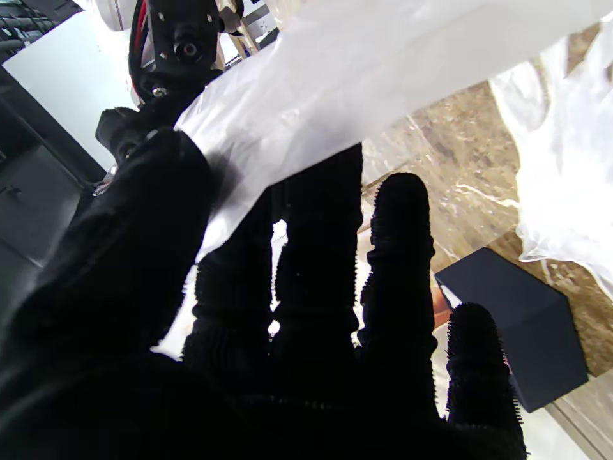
Operator: Can you tell how far the point at column 584, row 317 is from the camera? Reply in plain English.
Robot: The camera is 0.32 m from the point at column 584, row 317.
Operator: Can you tell how far the point at column 66, row 87 is from the camera? Reply in plain English.
Robot: The camera is 3.58 m from the point at column 66, row 87.
Operator: Can you tell how far the point at column 496, row 219 is from the camera? Reply in plain English.
Robot: The camera is 0.37 m from the point at column 496, row 219.
Operator: Can you tell how far the point at column 571, row 416 is from the camera? Reply in plain English.
Robot: The camera is 0.51 m from the point at column 571, row 416.
Operator: Can you tell how far the point at column 30, row 56 is from the camera? Reply in plain English.
Robot: The camera is 3.51 m from the point at column 30, row 56.
Operator: Can you tell how far the point at column 10, row 91 is from the camera? Reply in plain English.
Robot: The camera is 3.71 m from the point at column 10, row 91.
Operator: Please compute the straight-line distance between the point at column 571, row 416 and the point at column 12, row 20. Reply in plain English.
Robot: 5.68 m
Operator: What distance separates the point at column 12, row 20 from the camera? Reply in plain English.
Robot: The point at column 12, row 20 sits about 3.81 m away.
